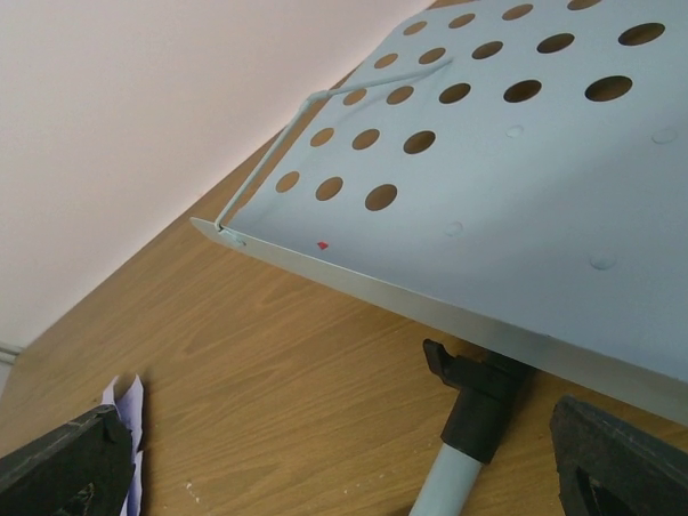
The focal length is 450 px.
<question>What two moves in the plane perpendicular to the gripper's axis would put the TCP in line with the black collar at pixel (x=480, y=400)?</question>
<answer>Go 6.5 cm to the right and 7.2 cm down.</answer>
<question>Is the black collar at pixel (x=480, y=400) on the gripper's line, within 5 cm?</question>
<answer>no</answer>
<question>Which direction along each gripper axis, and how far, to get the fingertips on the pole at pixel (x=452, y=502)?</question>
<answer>Using the gripper's own axes, the move from the fingertips to the pole at pixel (x=452, y=502) is 5.0 cm to the right, 10.8 cm down and 6.3 cm forward.</answer>
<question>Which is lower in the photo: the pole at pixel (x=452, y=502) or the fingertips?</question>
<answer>The pole at pixel (x=452, y=502) is lower in the photo.</answer>
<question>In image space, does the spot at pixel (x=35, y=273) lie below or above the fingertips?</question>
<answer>In the photo, the spot at pixel (x=35, y=273) is above the fingertips.</answer>
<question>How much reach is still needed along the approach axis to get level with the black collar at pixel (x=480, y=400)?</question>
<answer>Approx. 8.9 cm.</answer>
